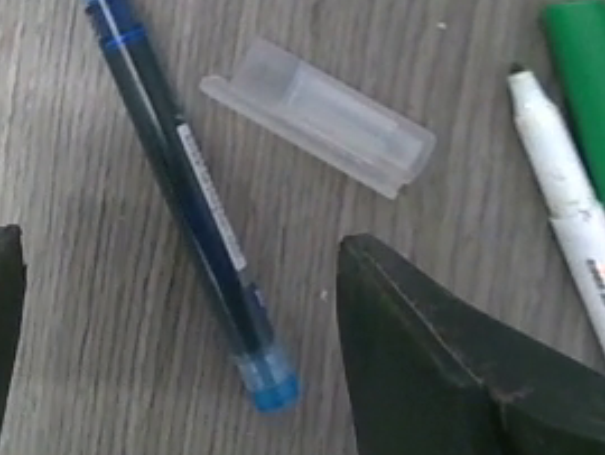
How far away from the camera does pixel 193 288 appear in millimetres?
176

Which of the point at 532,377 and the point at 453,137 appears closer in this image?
the point at 532,377

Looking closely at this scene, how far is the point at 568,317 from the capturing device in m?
0.19

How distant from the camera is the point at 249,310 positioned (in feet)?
0.56

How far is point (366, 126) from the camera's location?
0.17 meters

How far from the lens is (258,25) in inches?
6.69

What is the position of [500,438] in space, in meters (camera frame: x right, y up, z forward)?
(0.016, -0.017, 0.076)

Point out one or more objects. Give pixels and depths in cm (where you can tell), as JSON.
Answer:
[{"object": "clear cap", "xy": [319, 117]}, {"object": "white pen", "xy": [590, 236], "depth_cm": 17.8}, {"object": "blue pen", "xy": [157, 113], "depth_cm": 16.2}, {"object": "green cap", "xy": [599, 101], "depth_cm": 17.4}]

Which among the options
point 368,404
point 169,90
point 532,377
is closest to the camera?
point 532,377

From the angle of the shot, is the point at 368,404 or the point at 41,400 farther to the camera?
the point at 41,400

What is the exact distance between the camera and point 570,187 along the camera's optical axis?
177mm

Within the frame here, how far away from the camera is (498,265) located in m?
0.18

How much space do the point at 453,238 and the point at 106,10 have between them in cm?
8.2

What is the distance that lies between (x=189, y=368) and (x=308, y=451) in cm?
3.0

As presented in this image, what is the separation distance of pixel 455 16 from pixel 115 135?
71mm

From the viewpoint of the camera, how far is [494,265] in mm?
185

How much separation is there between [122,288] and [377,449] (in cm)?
7.1

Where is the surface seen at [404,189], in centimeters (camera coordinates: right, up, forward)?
(2.0, 0.8, 18.0)
